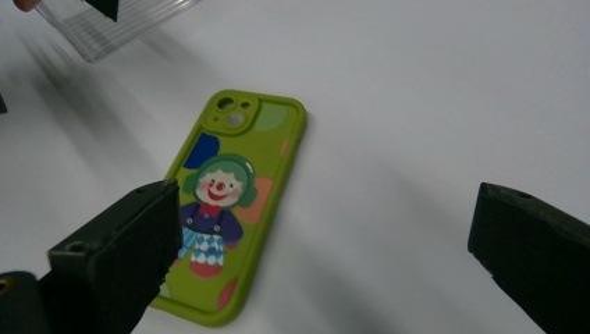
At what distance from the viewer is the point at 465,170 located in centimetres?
18.5

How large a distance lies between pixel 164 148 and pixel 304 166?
105 mm

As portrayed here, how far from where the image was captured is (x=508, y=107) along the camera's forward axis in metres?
0.20

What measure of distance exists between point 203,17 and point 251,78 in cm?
11.2

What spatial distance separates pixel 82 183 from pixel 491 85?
0.991ft

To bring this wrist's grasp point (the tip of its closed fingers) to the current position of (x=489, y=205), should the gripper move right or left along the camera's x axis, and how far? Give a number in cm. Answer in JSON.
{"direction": "right", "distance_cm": 4.3}

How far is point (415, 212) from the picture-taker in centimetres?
17.4

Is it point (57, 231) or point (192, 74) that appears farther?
point (192, 74)

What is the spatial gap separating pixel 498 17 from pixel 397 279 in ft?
0.80

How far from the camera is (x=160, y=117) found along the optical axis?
9.40 inches

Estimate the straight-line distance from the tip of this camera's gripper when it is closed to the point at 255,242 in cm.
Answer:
7.0

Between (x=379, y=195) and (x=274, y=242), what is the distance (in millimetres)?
68

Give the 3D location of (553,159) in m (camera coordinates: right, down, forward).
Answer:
(0.157, -0.004, 0.182)

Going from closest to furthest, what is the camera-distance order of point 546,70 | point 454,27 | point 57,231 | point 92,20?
point 57,231 → point 546,70 → point 454,27 → point 92,20

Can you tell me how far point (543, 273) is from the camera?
67mm

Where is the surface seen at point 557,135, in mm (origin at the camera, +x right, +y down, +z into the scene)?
(166, -20, 190)

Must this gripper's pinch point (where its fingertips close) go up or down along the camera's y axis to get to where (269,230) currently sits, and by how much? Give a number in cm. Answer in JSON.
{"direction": "down", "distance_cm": 3.1}

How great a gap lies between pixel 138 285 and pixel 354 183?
14.3 cm

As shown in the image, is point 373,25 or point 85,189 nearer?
point 85,189

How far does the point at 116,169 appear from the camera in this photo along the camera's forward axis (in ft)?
0.71

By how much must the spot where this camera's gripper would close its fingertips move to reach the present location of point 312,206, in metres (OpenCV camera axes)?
(0.002, 0.018, 0.072)

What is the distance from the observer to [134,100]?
0.829 feet

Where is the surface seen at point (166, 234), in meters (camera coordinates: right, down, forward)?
(-0.033, 0.017, 0.077)

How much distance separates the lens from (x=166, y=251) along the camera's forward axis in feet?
0.25

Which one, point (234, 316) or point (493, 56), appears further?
point (493, 56)

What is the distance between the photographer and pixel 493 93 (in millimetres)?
213

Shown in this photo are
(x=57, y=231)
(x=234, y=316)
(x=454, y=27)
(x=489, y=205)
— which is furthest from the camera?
(x=454, y=27)
